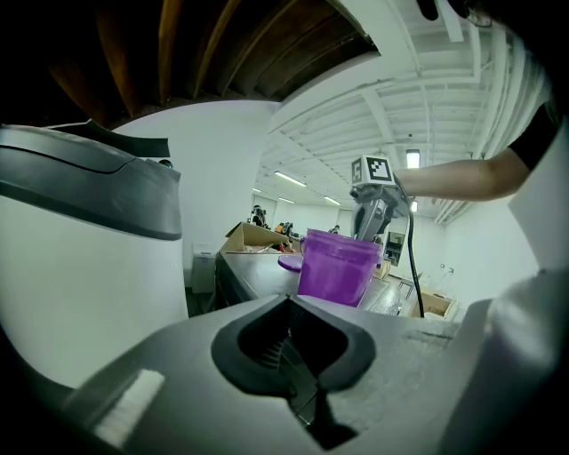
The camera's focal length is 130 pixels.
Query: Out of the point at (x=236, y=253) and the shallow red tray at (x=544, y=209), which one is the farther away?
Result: I can't find the shallow red tray in this picture.
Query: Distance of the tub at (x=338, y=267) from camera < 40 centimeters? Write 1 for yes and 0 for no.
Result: 1
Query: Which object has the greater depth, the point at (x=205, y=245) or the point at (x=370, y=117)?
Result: The point at (x=370, y=117) is the farther one.
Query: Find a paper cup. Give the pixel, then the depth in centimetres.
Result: This photo doesn't show any paper cup.
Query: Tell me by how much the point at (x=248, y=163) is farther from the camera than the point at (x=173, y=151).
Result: by 54.1 centimeters
